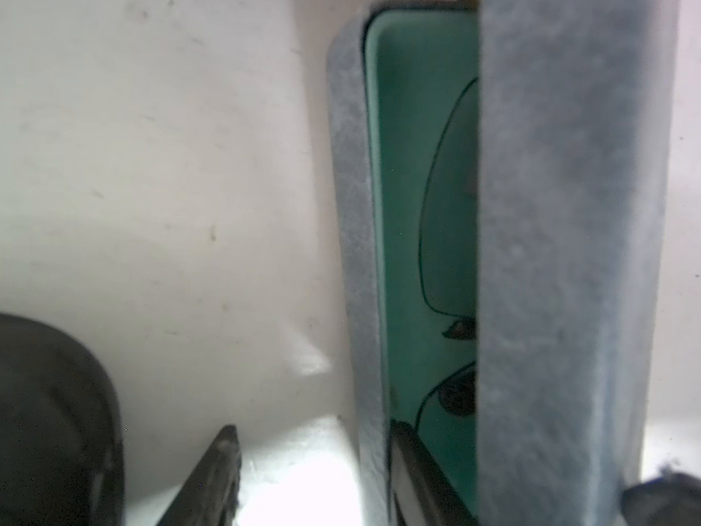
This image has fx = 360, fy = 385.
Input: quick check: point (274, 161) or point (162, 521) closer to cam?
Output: point (162, 521)
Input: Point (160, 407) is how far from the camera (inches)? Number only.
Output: 4
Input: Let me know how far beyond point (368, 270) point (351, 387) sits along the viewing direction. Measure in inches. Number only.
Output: 1
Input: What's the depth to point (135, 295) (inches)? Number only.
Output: 3
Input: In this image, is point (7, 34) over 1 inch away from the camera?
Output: yes
